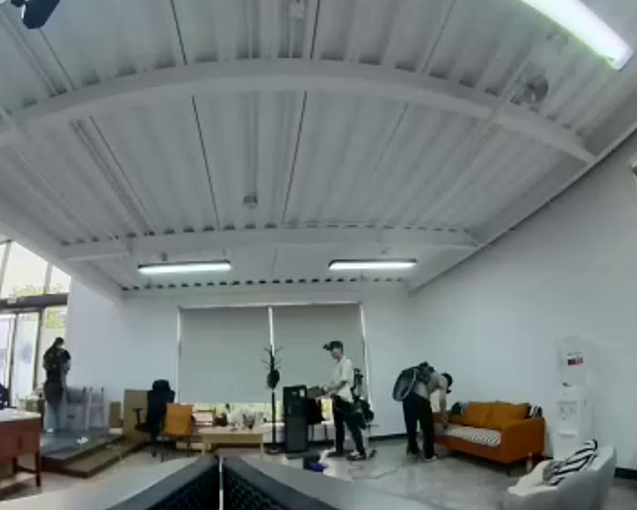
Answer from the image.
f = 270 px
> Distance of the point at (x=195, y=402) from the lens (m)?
3.88 m
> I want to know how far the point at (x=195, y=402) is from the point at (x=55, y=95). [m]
4.59 m
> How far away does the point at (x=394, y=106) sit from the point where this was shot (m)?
2.05 m
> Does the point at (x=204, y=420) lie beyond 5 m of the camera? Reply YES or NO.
NO
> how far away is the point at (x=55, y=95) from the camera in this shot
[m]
1.20 m
